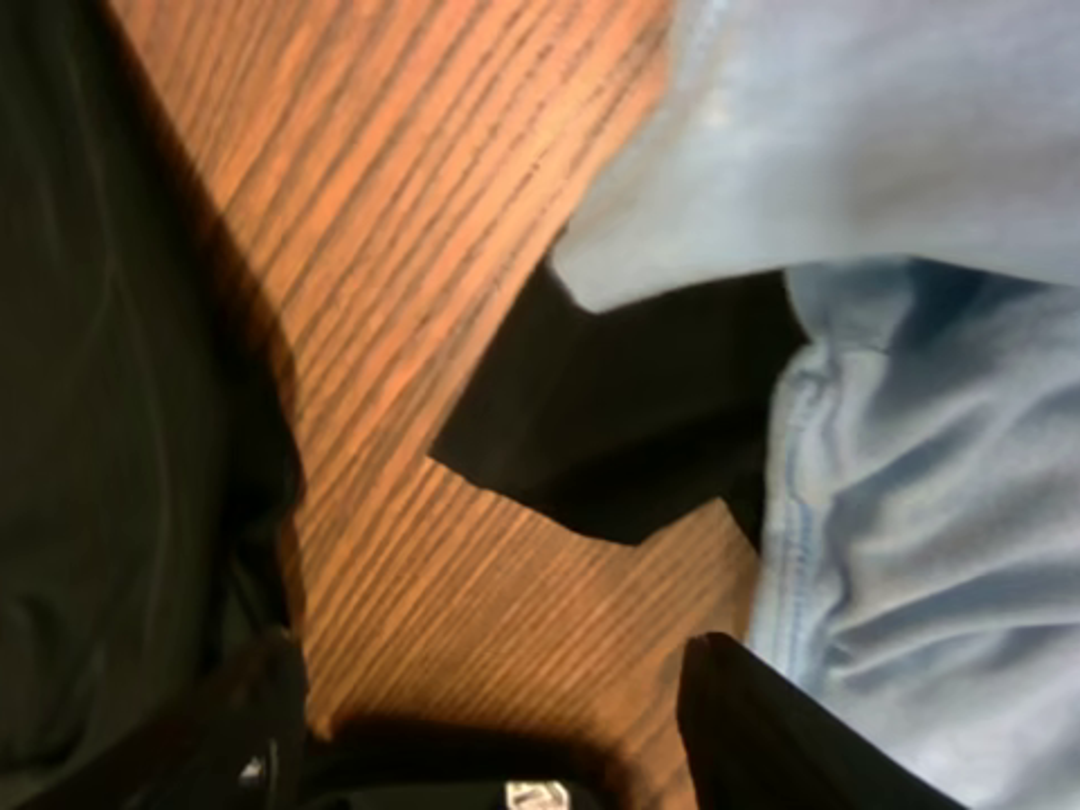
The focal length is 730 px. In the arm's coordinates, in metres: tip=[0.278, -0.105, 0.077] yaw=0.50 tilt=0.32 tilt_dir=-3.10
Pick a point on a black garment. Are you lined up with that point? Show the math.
Black garment: pixel (624, 428)
Going straight down, the gripper lands at: (586, 467)
Gap right in the picture ≈ 0.008 m
Gap up in the picture ≈ 0.010 m
Picture right, in the arm's axes = (cos(yaw), sin(yaw)) = (cos(0.50), sin(0.50)) = (0.878, 0.479)
Picture up, in the arm's axes = (-sin(yaw), cos(yaw)) = (-0.479, 0.878)
Move = gap right × picture right + gap up × picture up = 0.008 × (0.878, 0.479) + 0.010 × (-0.479, 0.878) = (0.002, 0.013) m
Goal = tip + move = (0.278, -0.105) + (0.002, 0.013) = (0.280, -0.092) m
Length of the move = √(0.002² + 0.013²) = 0.013 m
Lined up (within 0.02 m)? 0.013 < 0.02, so yes
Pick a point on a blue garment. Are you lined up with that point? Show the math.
Blue garment: pixel (993, 451)
Going straight down, the gripper lands at: (586, 467)
Gap right in the picture ≈ 0.072 m
Gap up in the picture ≈ 0.018 m
Picture right, in the arm's axes = (cos(yaw), sin(yaw)) = (cos(0.50), sin(0.50)) = (0.878, 0.479)
Picture up, in the arm's axes = (-sin(yaw), cos(yaw)) = (-0.479, 0.878)
Move = gap right × picture right + gap up × picture up = 0.072 × (0.878, 0.479) + 0.018 × (-0.479, 0.878) = (0.055, 0.050) m
Goal = tip + move = (0.278, -0.105) + (0.055, 0.050) = (0.333, -0.055) m
Length of the move = √(0.055² + 0.050²) = 0.074 m
Lined up (within 0.02 m)? 0.074 ≥ 0.02, so no
